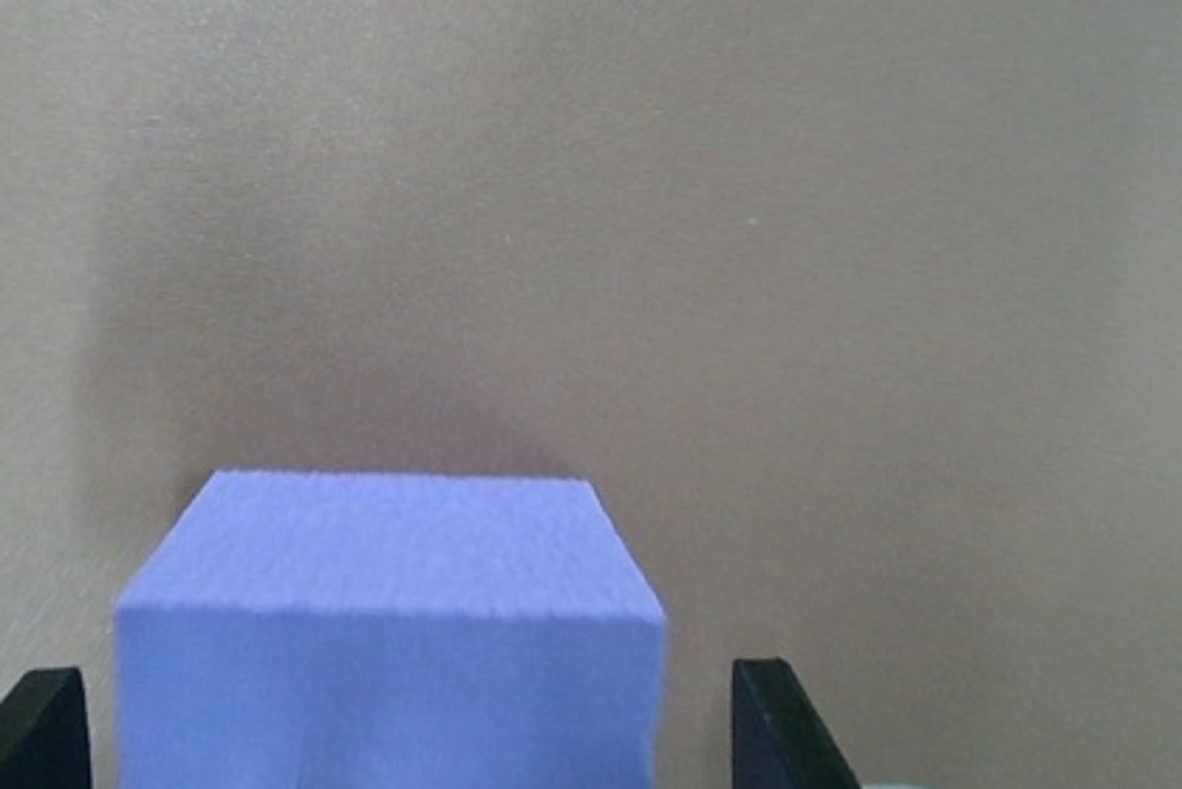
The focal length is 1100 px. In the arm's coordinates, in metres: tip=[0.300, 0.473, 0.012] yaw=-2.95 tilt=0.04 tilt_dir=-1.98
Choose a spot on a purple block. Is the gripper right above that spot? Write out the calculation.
Purple block: pixel (391, 682)
Where the gripper would land: (409, 682)
Error right in the image ~ 0.000 m
Error up in the image ~ 0.019 m
Image right, in the arm's axes = (cos(yaw), sin(yaw)) = (cos(-2.95), sin(-2.95)) = (-0.982, -0.190)
Image up, in the arm's axes = (-sin(yaw), cos(yaw)) = (0.190, -0.982)
Move = error right * image right + error up * image up = 0.000 * (-0.982, -0.190) + 0.019 * (0.190, -0.982) = (0.004, -0.019) m
Goal = tip + move = (0.300, 0.473) + (0.004, -0.019) = (0.304, 0.454) m
Length of the move = sqrt(0.004**2 + (-0.019)**2) = 0.019 m
Lined up (within 0.02 m)? 0.019 < 0.02, so yes
